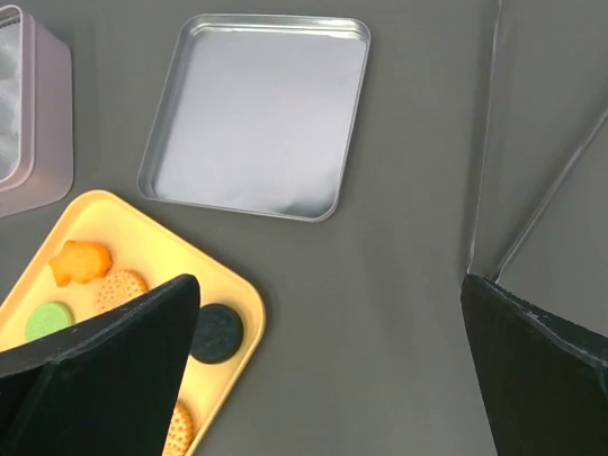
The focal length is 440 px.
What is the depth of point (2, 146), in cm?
41.6
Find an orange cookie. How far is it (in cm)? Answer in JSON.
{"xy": [121, 287], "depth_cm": 36.6}
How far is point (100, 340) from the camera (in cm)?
8.8
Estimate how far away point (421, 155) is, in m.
0.353
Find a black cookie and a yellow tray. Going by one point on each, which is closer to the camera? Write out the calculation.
Black cookie: pixel (218, 330), depth: about 33.8 cm
Yellow tray: pixel (143, 248), depth: about 38.2 cm
Depths: 33.8 < 38.2
Closer: black cookie
